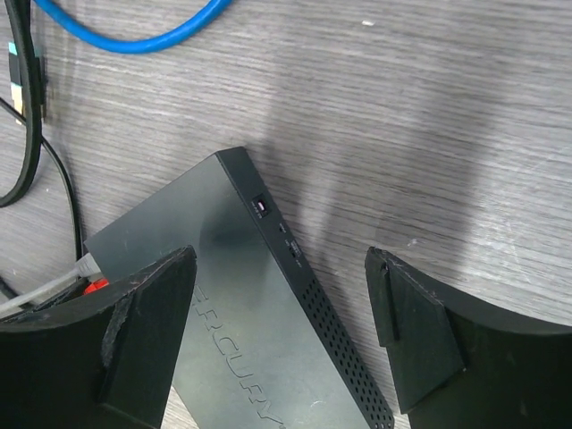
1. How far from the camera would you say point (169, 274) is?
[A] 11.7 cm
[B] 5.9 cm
A
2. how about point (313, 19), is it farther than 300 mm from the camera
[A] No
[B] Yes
A
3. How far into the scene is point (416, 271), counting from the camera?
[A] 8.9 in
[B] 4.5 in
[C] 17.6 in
B
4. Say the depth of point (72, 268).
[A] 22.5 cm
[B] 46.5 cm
A
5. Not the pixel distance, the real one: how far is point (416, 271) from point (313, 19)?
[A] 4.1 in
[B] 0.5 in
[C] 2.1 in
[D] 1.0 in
A
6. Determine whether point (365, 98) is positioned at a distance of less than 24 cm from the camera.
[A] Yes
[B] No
A
